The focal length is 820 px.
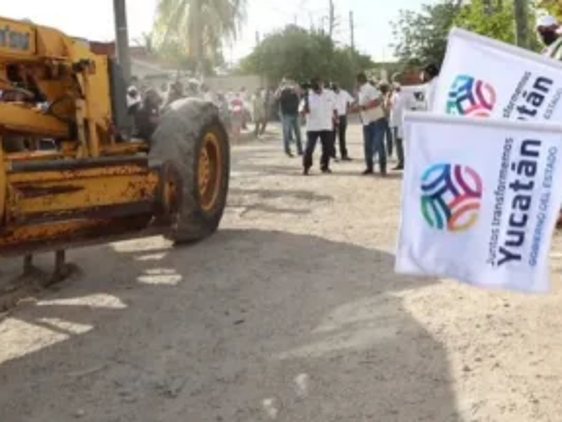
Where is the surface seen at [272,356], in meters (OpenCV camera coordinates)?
(-0.03, 0.77, 4.51)

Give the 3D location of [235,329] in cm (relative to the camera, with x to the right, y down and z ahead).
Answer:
(-25, 69, 505)

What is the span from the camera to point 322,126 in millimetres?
13190

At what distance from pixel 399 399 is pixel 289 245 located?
12.1 ft

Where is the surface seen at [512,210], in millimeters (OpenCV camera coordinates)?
(744, -3, 2555)

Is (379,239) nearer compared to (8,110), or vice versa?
(8,110)

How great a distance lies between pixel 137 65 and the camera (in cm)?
4527

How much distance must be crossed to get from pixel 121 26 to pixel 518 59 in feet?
57.7

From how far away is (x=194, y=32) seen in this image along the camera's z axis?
154 ft

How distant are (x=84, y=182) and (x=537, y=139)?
364 centimetres

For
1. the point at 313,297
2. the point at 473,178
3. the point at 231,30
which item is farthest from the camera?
the point at 231,30

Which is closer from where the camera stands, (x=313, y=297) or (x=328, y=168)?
(x=313, y=297)

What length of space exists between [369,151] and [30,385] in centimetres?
934

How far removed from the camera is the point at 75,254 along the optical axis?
7.54m

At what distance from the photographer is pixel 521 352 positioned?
4116mm

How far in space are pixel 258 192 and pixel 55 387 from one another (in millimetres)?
7139

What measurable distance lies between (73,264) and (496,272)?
4978mm

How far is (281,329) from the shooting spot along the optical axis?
4.98m

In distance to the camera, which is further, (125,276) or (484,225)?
(125,276)

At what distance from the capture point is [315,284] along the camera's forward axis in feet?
19.6

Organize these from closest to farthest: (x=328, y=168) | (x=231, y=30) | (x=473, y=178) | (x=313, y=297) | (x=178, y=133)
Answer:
(x=473, y=178)
(x=313, y=297)
(x=178, y=133)
(x=328, y=168)
(x=231, y=30)

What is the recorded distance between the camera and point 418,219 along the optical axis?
2.60 meters

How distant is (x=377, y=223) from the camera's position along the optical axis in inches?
327
